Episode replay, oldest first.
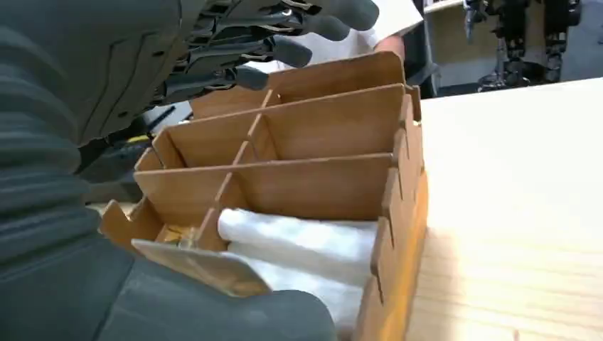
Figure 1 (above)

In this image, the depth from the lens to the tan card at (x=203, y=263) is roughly 10 centimeters.
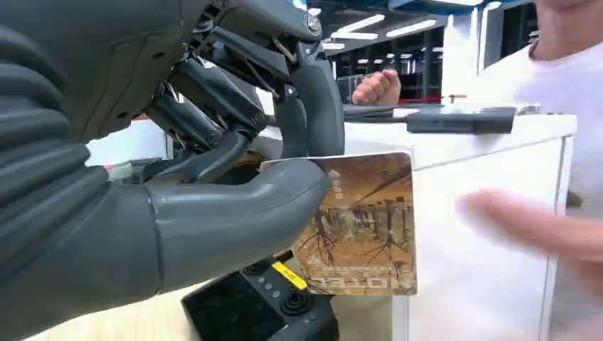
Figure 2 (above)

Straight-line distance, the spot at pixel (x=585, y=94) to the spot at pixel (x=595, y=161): 10 centimeters.
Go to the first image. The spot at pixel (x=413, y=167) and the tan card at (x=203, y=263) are 13 centimeters apart.
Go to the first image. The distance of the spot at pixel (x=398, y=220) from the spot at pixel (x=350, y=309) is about 5 centimeters.
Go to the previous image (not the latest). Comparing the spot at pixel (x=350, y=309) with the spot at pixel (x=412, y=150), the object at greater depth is the spot at pixel (x=412, y=150).
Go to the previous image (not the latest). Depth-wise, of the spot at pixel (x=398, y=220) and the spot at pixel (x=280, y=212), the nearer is the spot at pixel (x=398, y=220).
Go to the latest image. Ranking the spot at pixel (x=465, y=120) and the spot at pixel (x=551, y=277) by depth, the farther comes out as the spot at pixel (x=551, y=277).
